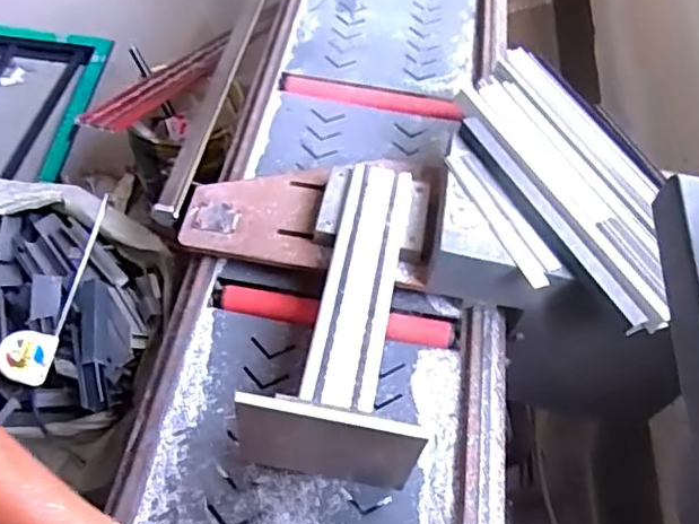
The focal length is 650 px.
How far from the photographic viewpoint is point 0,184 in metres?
0.979

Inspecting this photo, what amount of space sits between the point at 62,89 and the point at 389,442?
6.322 feet

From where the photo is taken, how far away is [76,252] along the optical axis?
3.057 feet

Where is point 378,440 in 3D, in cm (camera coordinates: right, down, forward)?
(2.8, 16.8, 59.5)

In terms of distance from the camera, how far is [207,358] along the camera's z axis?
2.588 ft

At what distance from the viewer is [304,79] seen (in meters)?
1.152

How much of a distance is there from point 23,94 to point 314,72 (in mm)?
1376

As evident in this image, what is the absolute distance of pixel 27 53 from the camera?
85.90 inches

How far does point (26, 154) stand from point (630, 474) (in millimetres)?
1906

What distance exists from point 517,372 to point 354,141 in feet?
1.452

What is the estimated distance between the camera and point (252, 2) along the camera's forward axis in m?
1.236

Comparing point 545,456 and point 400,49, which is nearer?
point 400,49

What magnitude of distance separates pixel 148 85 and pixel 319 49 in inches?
19.70

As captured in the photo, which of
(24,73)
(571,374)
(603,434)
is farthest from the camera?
(24,73)

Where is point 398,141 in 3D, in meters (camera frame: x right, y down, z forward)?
(0.079, -0.193, 1.078)

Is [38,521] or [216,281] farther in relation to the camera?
[216,281]

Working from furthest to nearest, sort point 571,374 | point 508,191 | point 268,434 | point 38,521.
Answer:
1. point 571,374
2. point 508,191
3. point 268,434
4. point 38,521

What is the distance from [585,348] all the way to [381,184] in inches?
14.39

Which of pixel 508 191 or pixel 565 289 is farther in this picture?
pixel 508 191

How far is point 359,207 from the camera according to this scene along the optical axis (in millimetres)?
849

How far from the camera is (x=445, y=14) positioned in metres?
1.317

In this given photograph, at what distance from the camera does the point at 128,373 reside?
85.8 centimetres

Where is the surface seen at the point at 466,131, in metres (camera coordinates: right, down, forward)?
(0.158, -0.173, 0.896)
